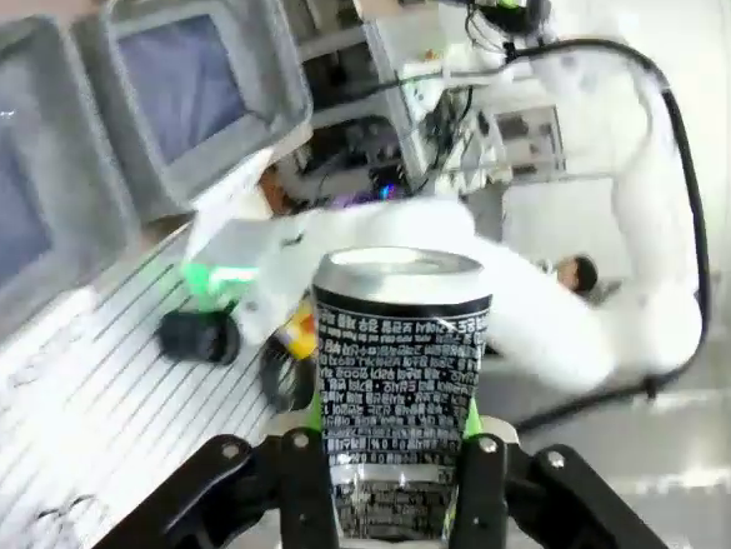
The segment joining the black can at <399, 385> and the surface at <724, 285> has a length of 4051 millimeters.
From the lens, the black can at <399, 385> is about 107 millimeters away.
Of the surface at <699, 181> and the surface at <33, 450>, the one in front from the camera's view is the surface at <33, 450>.
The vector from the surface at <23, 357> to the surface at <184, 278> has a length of 408 millimeters.
